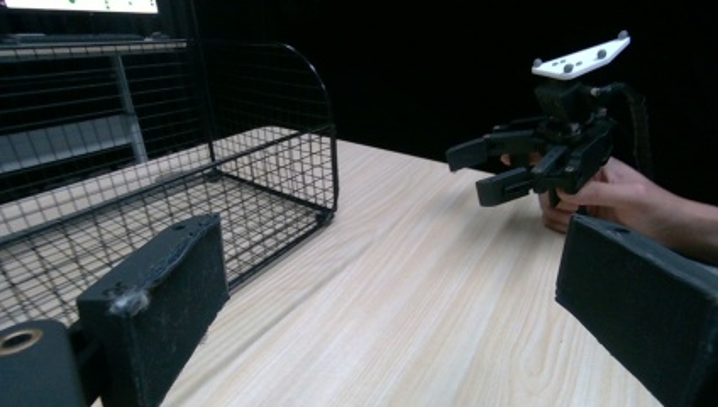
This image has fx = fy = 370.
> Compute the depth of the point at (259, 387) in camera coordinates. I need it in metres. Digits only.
0.213
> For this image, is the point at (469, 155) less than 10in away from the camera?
No
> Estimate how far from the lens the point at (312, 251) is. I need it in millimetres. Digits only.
335
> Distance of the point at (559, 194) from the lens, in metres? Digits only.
0.300
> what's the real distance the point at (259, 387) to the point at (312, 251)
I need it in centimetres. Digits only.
13.9
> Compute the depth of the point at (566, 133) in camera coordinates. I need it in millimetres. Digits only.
312
